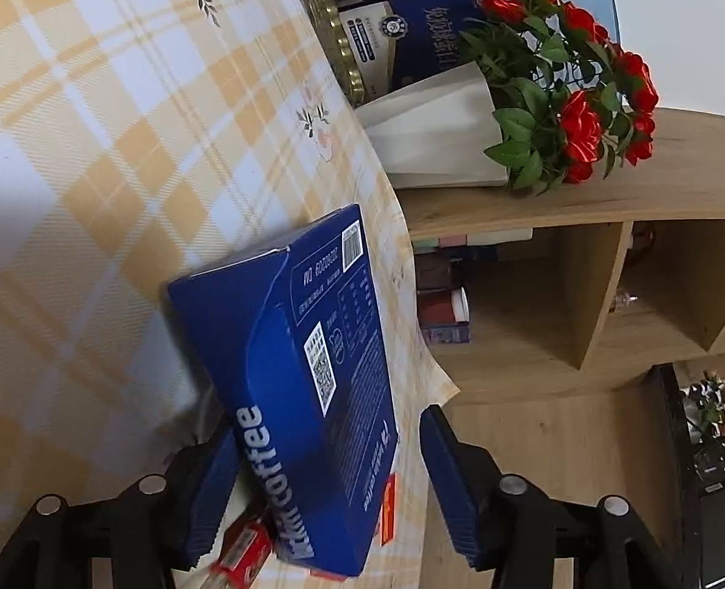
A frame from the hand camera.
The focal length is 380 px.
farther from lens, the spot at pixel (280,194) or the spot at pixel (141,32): The spot at pixel (280,194)
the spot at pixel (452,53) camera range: 52.5 centimetres
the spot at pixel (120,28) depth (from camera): 8.9 centimetres
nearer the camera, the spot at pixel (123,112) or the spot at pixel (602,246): The spot at pixel (123,112)
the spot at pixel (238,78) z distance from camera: 16.6 centimetres
